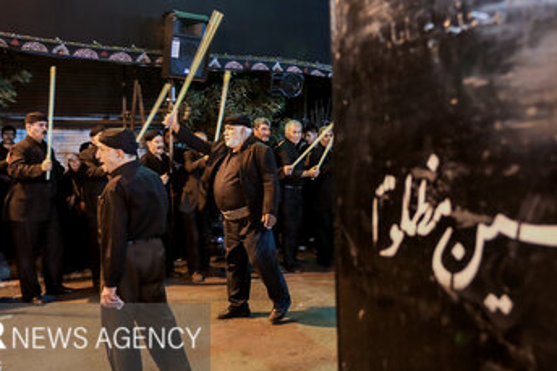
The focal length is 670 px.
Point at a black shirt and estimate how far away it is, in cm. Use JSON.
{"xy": [128, 216], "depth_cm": 397.4}
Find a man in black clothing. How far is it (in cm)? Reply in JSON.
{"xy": [135, 271], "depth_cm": 401.9}
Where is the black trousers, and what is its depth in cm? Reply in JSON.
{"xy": [146, 318], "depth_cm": 404.4}
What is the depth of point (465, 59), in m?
1.605
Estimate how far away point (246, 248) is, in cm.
542.3
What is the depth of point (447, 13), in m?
1.637
